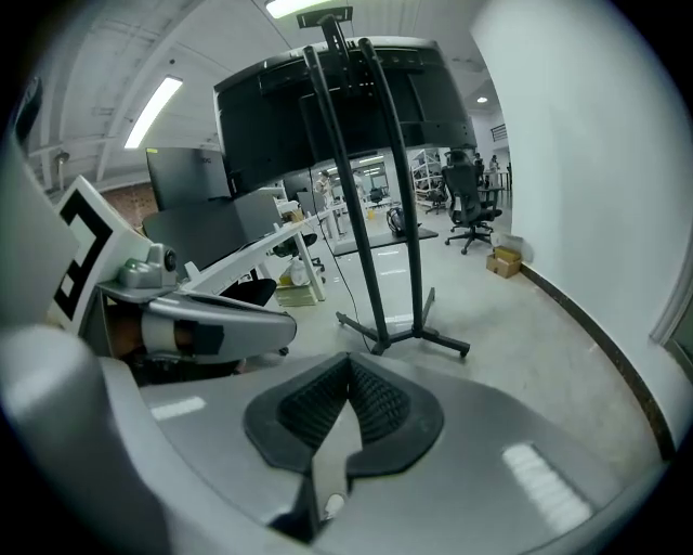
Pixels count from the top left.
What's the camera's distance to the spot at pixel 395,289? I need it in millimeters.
1414 mm

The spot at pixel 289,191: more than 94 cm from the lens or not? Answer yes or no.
yes

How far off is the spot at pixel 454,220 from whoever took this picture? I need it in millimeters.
1704 mm

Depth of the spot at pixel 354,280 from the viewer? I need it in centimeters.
174.1 cm

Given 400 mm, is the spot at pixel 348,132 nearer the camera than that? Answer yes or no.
no

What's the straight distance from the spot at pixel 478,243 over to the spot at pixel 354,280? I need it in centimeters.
179.0 cm

